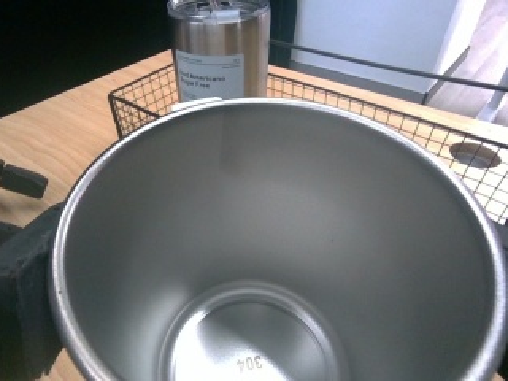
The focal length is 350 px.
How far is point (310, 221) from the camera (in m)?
0.107
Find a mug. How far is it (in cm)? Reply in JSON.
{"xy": [278, 238], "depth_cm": 11.4}
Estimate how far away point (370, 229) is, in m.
0.095
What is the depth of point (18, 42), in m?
0.885
